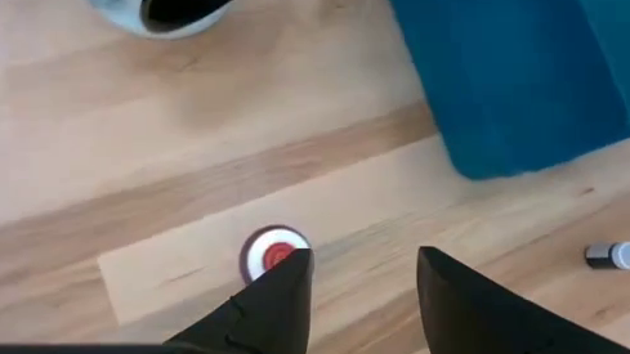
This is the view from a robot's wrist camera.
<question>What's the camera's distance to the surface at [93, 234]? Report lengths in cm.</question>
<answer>25.2 centimeters</answer>
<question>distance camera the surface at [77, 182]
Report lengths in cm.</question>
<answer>25.7 centimeters</answer>
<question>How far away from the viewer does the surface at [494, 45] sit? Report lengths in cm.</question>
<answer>32.6 centimeters</answer>
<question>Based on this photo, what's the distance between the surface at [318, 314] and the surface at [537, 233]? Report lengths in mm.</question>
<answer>173 millimeters</answer>
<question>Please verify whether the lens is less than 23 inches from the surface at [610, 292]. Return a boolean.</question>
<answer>true</answer>
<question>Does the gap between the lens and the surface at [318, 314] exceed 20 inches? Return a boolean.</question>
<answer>false</answer>
